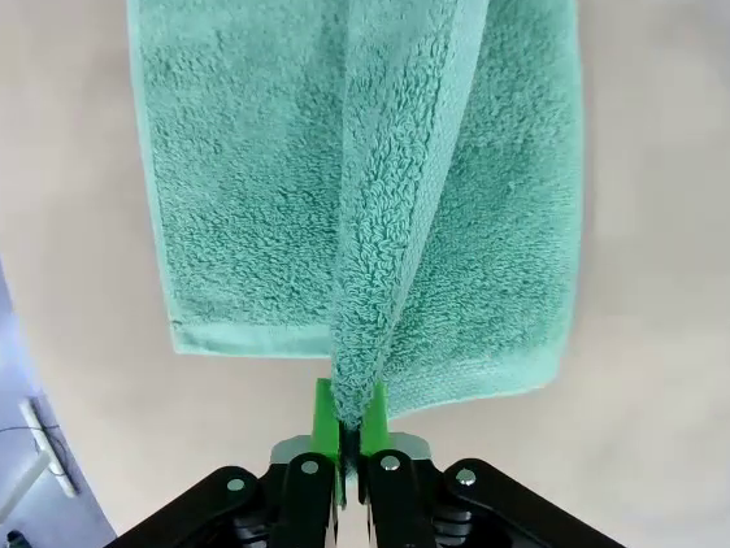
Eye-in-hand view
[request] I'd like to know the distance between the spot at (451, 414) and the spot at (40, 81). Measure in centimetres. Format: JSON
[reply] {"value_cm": 26.8}
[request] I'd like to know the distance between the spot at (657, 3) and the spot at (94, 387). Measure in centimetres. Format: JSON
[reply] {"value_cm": 35.3}
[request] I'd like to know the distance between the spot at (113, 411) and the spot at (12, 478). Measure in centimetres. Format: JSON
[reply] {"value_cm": 229.7}
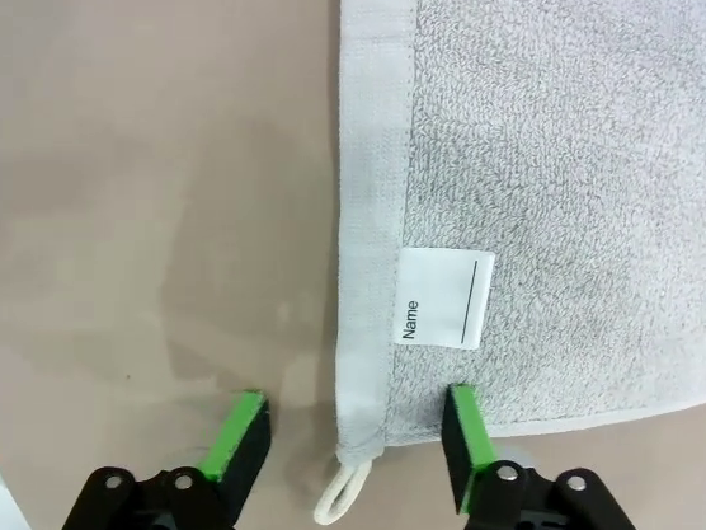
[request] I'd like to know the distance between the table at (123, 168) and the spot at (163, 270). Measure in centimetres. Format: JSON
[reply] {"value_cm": 3.1}
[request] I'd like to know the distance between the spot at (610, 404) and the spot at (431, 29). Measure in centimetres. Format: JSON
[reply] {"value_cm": 15.1}
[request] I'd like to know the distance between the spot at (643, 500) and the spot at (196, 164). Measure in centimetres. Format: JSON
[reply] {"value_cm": 26.1}
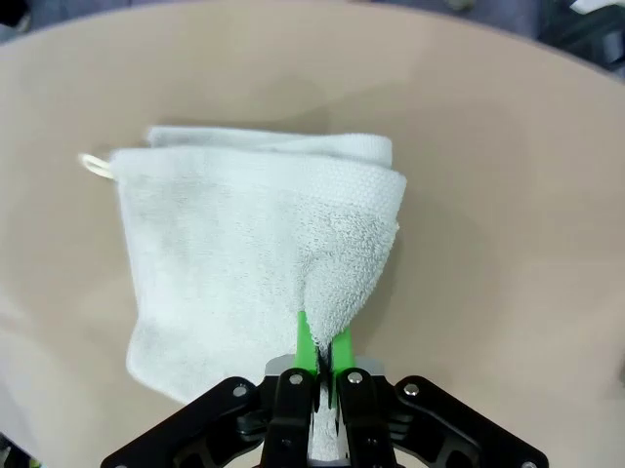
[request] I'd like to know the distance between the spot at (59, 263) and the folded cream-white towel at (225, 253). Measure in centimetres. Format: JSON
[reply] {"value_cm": 19.3}
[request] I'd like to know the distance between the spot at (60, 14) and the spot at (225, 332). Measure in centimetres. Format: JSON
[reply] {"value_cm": 176.9}
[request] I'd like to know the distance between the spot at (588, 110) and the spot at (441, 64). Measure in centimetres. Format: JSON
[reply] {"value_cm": 10.3}
